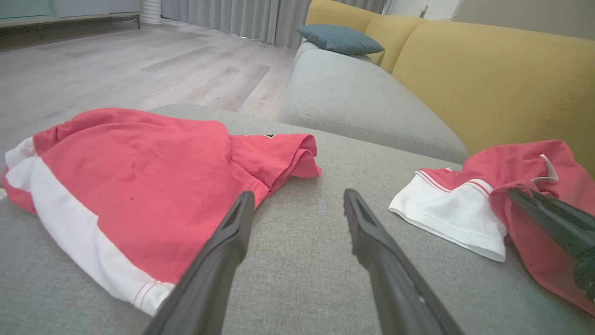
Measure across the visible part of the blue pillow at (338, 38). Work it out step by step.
True size ~ 64.8 cm
Edges: (298, 28), (384, 50)
Size in pixels = sqrt((384 - 298)**2 + (50 - 28)**2) = 89 px
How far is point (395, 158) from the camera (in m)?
0.40
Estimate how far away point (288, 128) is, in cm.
40.7
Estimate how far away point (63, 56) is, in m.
1.36
